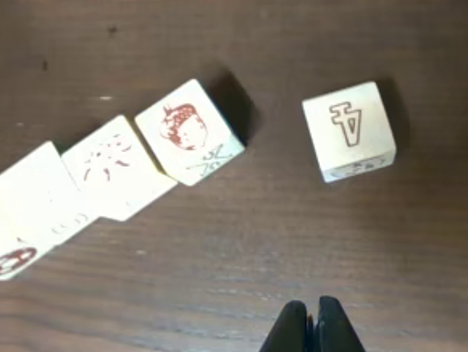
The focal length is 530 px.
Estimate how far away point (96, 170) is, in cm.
20.8
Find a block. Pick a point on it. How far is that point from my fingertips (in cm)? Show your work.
Where the fingertips would meet: at (300, 345), depth ≈ 9.5 cm
Block: at (347, 121), depth ≈ 20.2 cm
Forward = object depth − fingertip depth = 20.2 − 9.5 = 10.7 cm
Right of the fingertips ≈ 1.8 cm
Down from the fingertips ≈ -4.7 cm
Total distance = √(forward² + right² + down²) = √(10.7² + 1.8² + (-4.7)²) = 11.8 cm
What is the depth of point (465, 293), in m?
0.213
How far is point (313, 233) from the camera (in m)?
0.225
